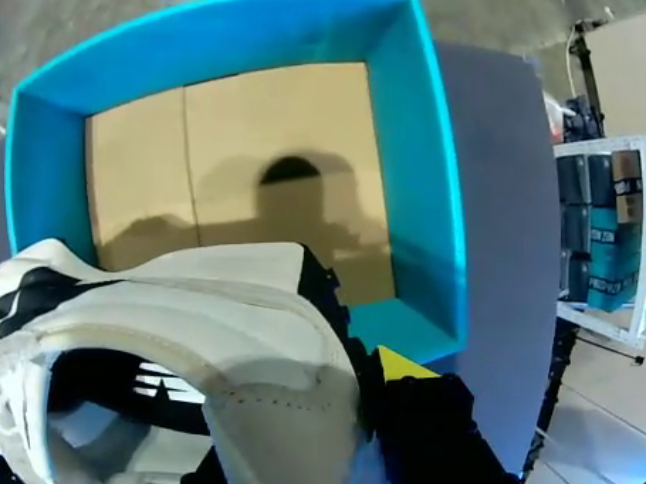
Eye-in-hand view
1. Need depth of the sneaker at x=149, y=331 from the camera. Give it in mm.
about 74 mm
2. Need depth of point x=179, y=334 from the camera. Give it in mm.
about 74 mm
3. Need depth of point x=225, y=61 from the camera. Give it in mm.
about 255 mm
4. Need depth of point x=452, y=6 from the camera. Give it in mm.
about 1085 mm
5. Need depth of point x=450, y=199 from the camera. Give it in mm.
about 202 mm
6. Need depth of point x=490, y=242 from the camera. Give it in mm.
about 364 mm
